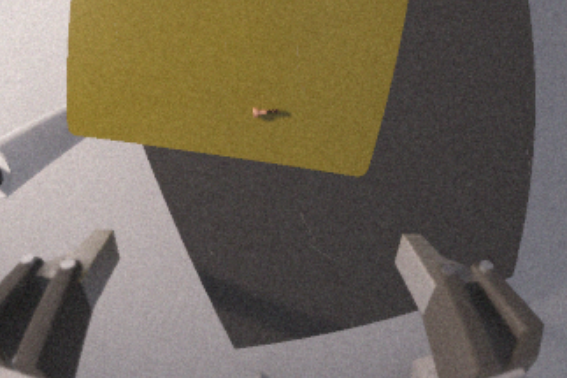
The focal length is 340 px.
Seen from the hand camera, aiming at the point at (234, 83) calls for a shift up.
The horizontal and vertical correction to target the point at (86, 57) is 8 in to the left and 2 in up.
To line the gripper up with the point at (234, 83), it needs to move 1 in to the left.
